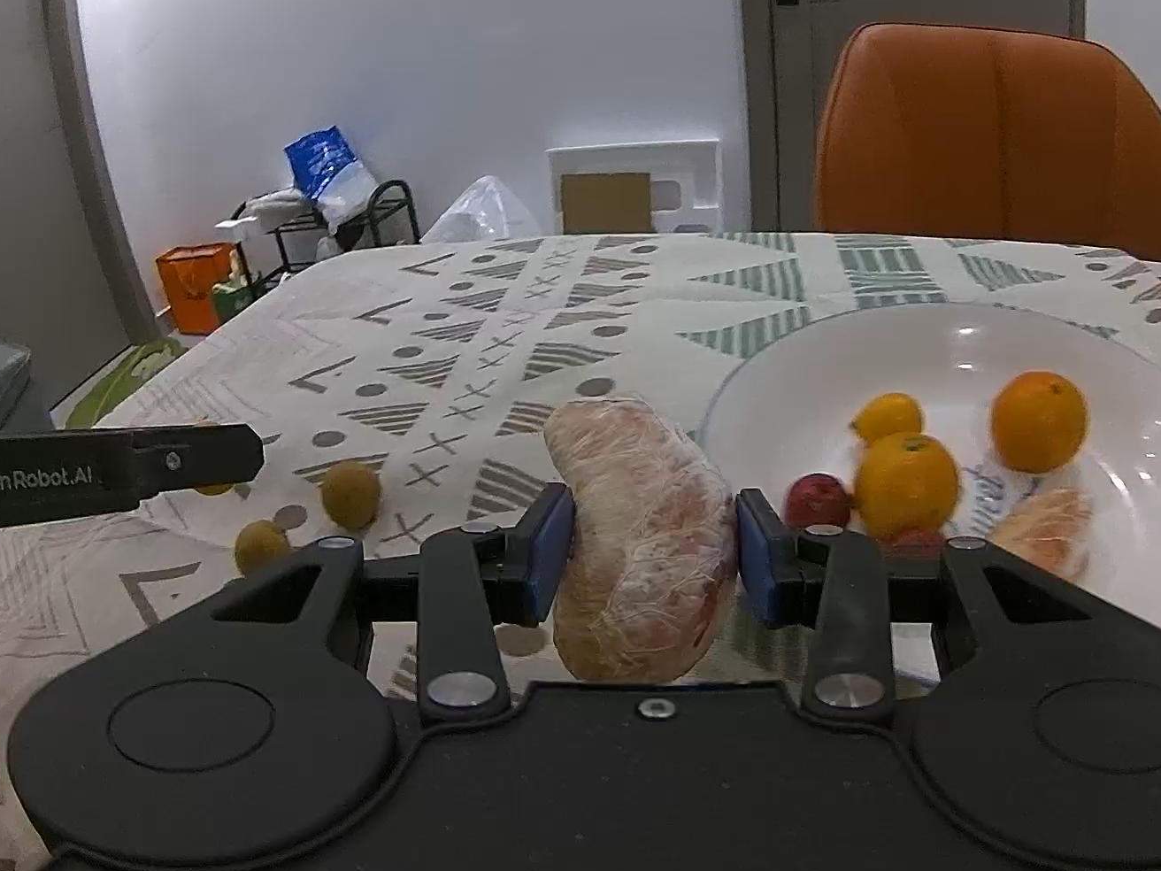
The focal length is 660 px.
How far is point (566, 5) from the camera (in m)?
1.546
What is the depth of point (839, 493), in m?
0.213
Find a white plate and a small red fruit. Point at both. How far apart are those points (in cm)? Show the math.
White plate: at (1157, 469), depth ≈ 20.3 cm
Small red fruit: at (817, 497), depth ≈ 21.3 cm
Difference across the image ≈ 14.4 cm
Depth difference = 21.3 - 20.3 = 1.0 cm
Straight-line distance = sqrt(difference across the image^2 + depth difference^2) = sqrt(14.4^2 + 1.0^2) = 14.4 cm
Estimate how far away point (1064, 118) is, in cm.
62.6
